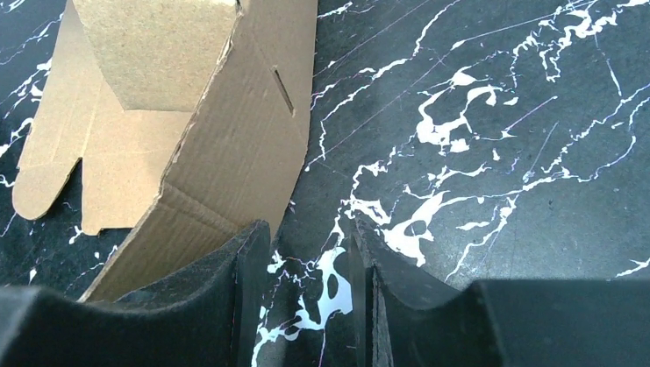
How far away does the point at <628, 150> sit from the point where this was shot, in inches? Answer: 5.8 inches.
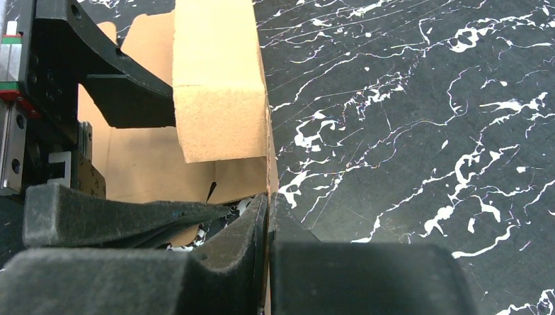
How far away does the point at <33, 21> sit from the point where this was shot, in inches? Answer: 5.4 inches.
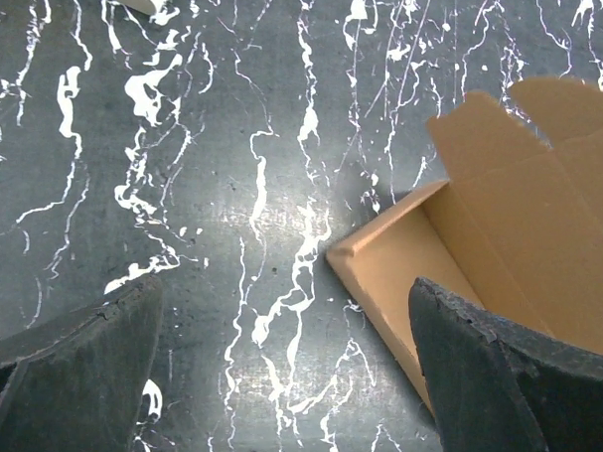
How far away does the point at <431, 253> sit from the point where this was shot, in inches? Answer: 13.8 inches.
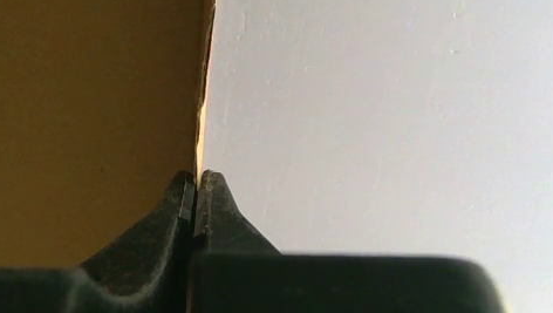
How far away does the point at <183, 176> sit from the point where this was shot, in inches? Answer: 5.3 inches.
